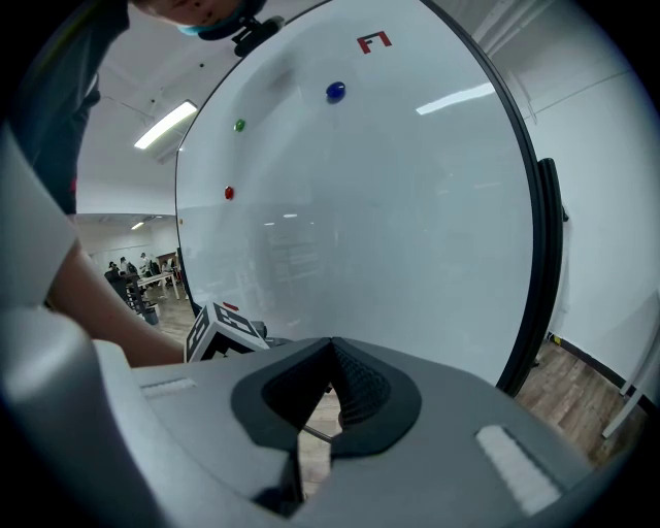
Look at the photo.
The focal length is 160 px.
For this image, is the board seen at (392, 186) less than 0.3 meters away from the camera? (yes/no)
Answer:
yes
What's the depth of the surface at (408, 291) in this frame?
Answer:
about 0.18 meters
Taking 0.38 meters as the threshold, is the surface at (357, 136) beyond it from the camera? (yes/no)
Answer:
no
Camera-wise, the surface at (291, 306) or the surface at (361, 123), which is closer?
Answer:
the surface at (361, 123)
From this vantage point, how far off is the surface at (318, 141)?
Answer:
about 0.20 meters
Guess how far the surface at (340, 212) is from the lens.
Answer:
about 0.20 meters
